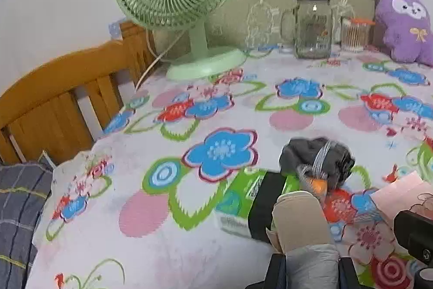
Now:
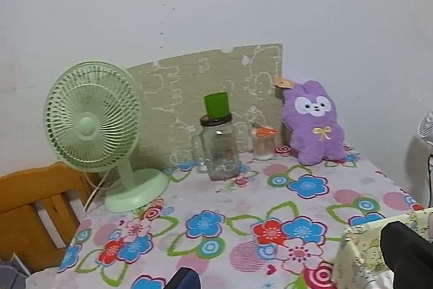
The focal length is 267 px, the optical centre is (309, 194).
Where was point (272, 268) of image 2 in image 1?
[391, 131]
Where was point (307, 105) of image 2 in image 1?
[404, 6]
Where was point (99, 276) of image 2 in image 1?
[158, 133]
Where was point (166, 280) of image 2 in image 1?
[256, 131]
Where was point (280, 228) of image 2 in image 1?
[390, 101]
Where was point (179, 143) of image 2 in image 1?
[259, 25]
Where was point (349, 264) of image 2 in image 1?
out of view
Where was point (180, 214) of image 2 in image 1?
[267, 79]
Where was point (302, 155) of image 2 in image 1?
[397, 51]
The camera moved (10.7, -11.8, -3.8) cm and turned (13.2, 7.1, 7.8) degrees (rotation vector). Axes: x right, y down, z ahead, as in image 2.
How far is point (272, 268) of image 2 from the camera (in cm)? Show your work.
In image 1: (391, 131)
Lens distortion: too large to triangulate
Depth by eye ~ 36.5 cm
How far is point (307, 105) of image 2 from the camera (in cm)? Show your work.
In image 1: (404, 6)
Lens distortion: too large to triangulate
Depth by eye ~ 62.5 cm
